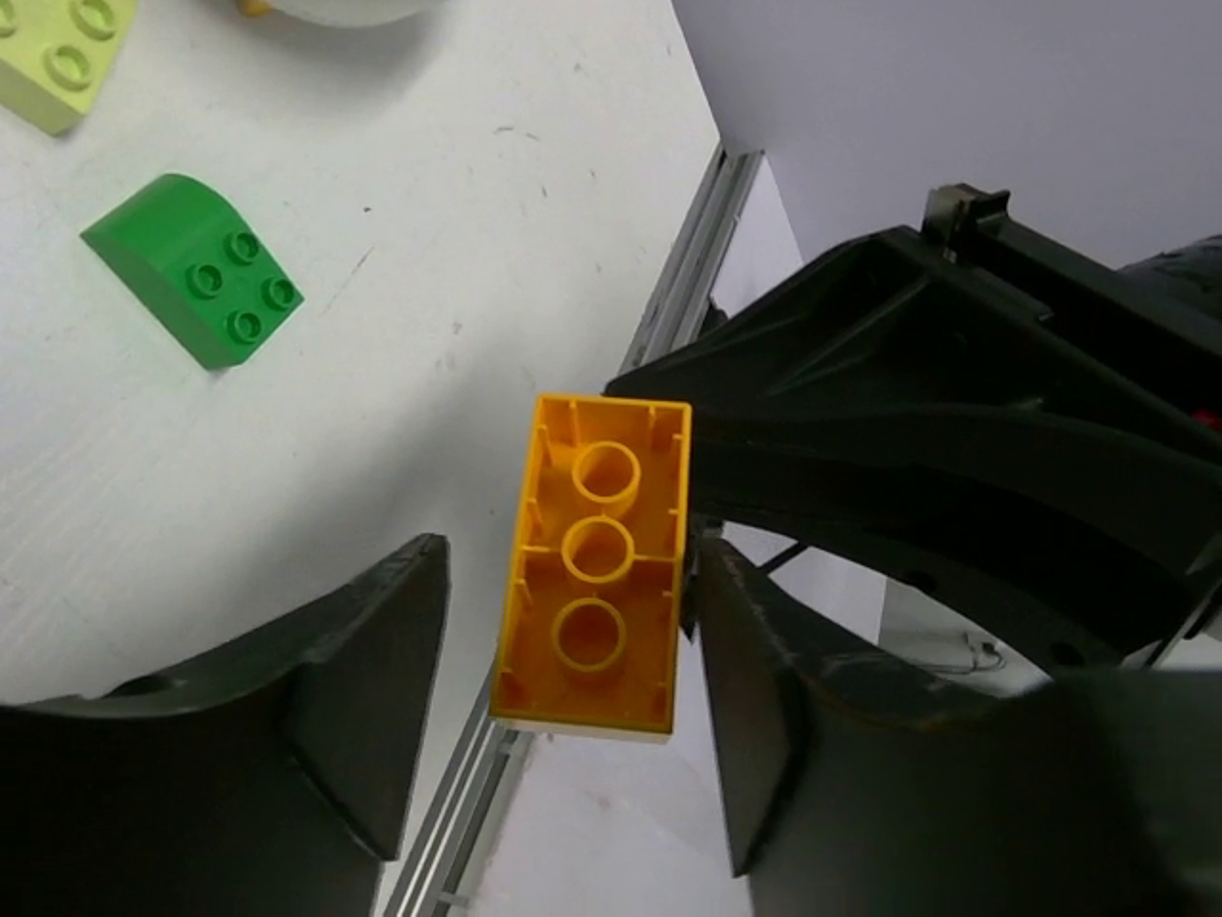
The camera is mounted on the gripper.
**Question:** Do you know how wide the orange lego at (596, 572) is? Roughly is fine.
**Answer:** Approx. 3 cm.

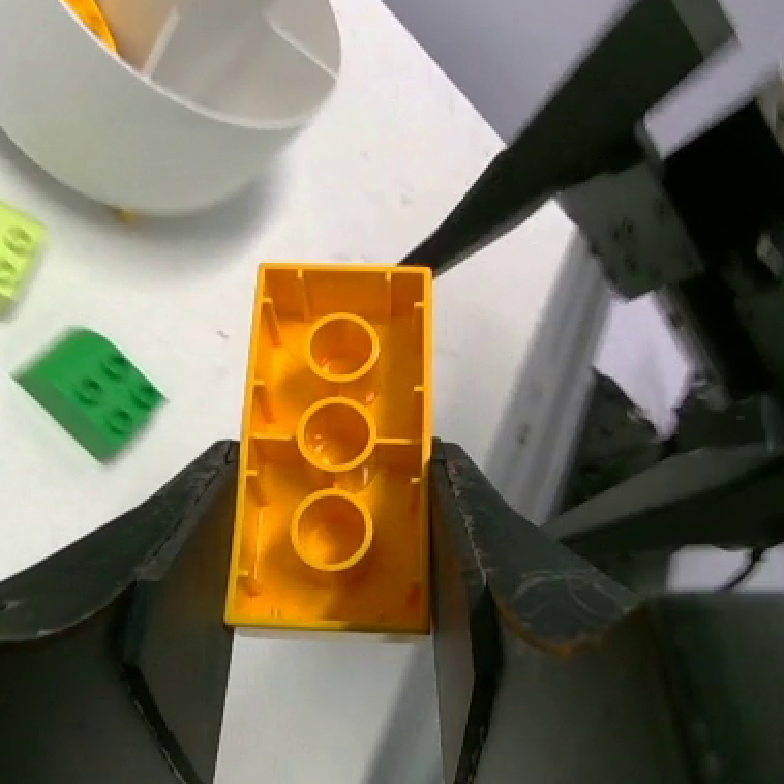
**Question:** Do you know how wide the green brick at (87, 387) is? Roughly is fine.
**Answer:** Approx. 5 cm.

